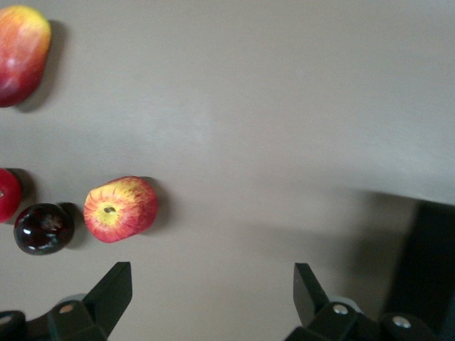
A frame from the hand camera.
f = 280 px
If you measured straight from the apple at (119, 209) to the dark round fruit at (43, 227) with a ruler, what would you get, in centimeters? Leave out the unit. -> 10.5
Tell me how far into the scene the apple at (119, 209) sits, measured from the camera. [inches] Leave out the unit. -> 10.9
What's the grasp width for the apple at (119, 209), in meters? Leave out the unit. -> 0.078
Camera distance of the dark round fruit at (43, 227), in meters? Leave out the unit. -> 0.306
